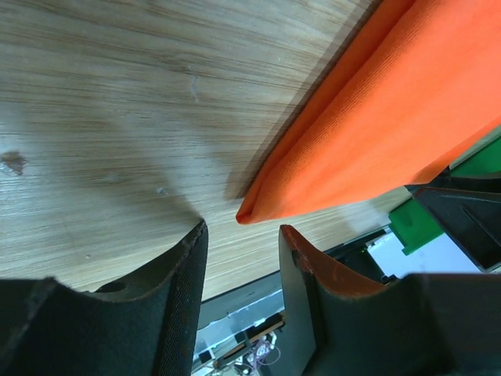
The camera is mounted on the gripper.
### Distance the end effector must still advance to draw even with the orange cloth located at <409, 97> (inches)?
0.7 in.

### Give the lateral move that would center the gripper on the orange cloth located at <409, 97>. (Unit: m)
0.063 m right.

